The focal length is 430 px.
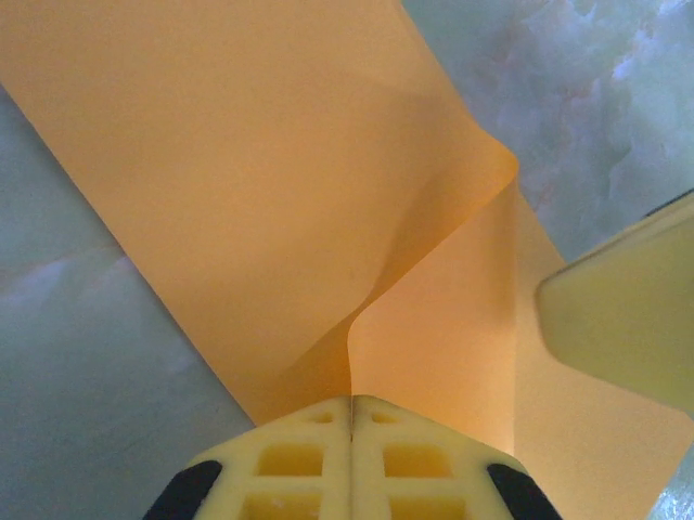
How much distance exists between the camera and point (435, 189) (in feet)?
0.39

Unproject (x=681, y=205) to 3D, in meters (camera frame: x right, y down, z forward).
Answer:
(0.063, -0.010, 0.079)

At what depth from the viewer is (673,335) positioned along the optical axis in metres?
0.06

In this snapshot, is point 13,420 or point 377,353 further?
point 377,353

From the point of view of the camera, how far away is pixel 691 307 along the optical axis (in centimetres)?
5.9

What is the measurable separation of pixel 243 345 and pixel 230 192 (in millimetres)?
34

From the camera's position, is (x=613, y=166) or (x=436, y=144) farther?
(x=613, y=166)

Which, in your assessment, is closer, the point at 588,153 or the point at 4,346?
the point at 4,346

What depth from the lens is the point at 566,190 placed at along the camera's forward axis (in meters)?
0.14

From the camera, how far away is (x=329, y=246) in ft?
0.34

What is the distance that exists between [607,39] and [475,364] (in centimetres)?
13.9

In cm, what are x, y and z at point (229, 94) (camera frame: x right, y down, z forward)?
(-2.7, -3.8, 9.8)

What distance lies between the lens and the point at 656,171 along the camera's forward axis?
0.529ft

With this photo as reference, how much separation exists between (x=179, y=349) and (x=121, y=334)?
1.1cm

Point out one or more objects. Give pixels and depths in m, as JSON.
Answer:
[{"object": "sheet", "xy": [251, 163], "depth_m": 0.098}]

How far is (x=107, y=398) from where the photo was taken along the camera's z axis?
0.260 feet

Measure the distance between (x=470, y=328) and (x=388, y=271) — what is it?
0.03 meters

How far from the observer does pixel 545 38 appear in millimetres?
147
